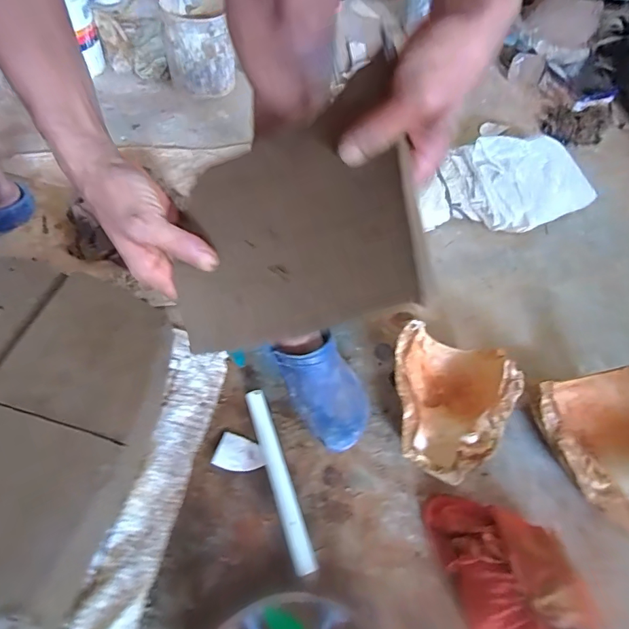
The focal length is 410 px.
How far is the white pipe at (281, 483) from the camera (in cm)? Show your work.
Edge pixels: (253, 390), (308, 575)
Actual size ≈ 28.8 cm
Size in pixels = sqrt((308 - 253)^2 + (575 - 390)^2) = 193 px
Depth = focal length * actual size / size in pixels = 410 * 28.8 / 193 = 61.2 cm
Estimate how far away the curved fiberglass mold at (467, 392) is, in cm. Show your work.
Edge pixels: (423, 322), (423, 471)
Actual size ≈ 24.0 cm
Size in pixels = 471 - 322 = 149 px
Depth = focal length * actual size / size in pixels = 410 * 24.0 / 149 = 66.0 cm
